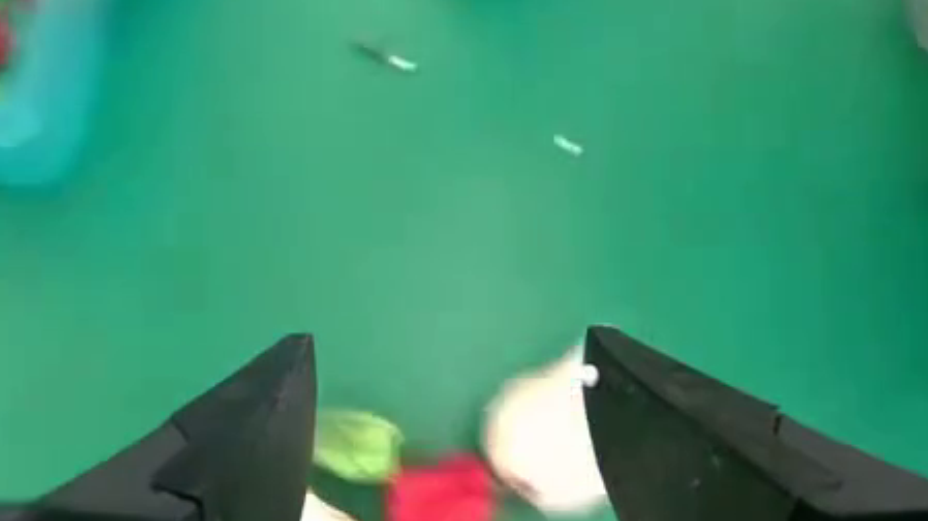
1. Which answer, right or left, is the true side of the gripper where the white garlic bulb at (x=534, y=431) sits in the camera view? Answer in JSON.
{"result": "right"}
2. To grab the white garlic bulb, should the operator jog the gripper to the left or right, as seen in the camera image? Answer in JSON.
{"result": "right"}
